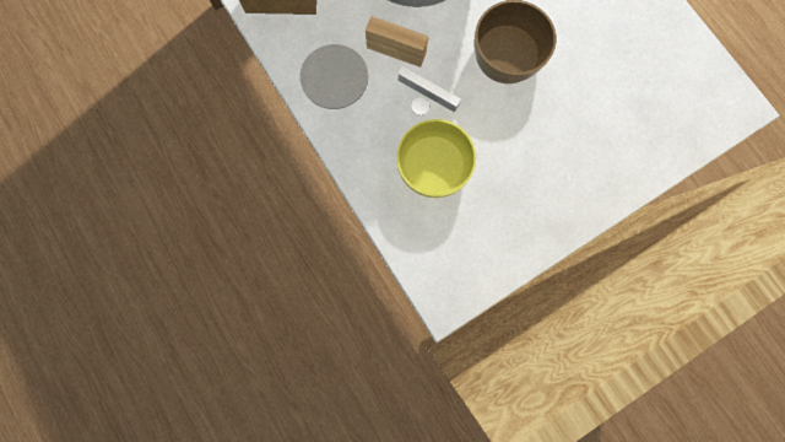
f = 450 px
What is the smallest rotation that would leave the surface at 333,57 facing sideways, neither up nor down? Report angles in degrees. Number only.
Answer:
90
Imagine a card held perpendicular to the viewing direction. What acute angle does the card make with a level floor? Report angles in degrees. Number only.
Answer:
10
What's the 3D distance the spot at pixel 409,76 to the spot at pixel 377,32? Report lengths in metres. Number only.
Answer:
0.066
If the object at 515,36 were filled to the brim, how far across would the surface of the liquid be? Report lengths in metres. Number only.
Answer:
0.094
